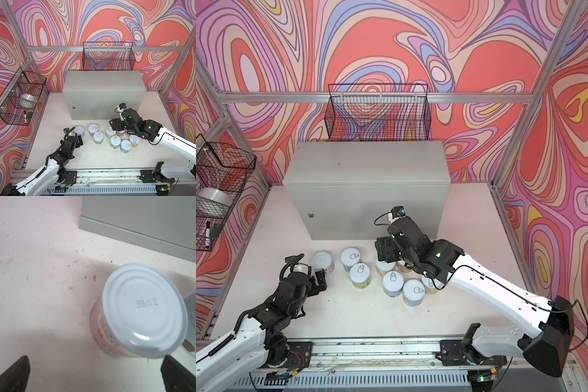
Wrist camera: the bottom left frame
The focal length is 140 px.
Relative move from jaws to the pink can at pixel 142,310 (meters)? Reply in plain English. Roughly 0.040 m to the right, 0.020 m up and 0.031 m forward.
